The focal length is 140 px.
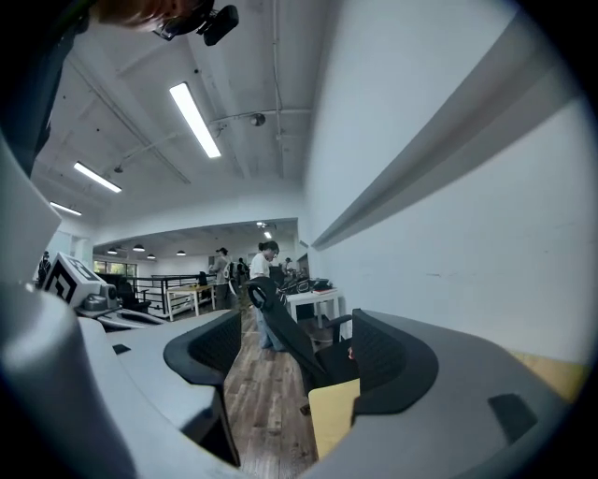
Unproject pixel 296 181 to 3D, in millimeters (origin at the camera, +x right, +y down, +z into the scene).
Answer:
(-42, -1325, 3057)

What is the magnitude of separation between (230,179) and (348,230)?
291.4 centimetres

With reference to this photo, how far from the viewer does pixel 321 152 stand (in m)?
1.418

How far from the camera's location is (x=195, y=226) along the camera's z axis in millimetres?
2707

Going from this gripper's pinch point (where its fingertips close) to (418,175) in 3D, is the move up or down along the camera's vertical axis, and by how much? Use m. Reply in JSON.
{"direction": "up", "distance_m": 0.354}

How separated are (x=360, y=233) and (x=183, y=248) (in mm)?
5371

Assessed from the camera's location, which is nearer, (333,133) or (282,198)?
(333,133)

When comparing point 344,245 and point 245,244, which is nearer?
point 344,245

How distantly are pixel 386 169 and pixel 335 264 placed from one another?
1400 mm

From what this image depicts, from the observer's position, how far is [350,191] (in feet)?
2.955

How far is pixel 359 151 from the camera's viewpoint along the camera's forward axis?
2.361ft

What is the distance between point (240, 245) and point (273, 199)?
2.160m

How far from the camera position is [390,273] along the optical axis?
790 millimetres

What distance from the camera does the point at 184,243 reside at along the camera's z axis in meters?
4.146

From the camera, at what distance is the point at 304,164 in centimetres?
257.2

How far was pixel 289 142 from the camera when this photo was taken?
6.999 feet

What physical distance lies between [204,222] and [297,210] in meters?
2.043

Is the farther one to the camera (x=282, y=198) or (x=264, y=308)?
(x=282, y=198)

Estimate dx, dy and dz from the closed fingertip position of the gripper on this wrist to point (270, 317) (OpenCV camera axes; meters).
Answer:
(-0.108, 0.266, 0.432)

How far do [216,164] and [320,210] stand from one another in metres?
2.466

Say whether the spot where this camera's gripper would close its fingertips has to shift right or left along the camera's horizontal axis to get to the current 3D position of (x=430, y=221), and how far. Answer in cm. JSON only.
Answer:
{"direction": "right", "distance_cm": 58.6}

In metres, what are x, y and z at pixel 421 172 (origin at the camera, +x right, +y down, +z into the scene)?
(0.559, -0.306, 0.489)

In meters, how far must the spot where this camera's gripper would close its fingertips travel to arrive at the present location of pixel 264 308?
0.569

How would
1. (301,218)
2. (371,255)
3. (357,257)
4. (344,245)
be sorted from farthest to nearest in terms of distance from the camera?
(301,218) > (344,245) > (357,257) > (371,255)

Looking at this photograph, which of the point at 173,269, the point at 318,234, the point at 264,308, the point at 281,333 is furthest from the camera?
the point at 173,269

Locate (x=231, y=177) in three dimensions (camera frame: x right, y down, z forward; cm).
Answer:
(-155.7, -145.3, 296.3)

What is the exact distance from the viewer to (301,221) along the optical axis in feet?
9.455
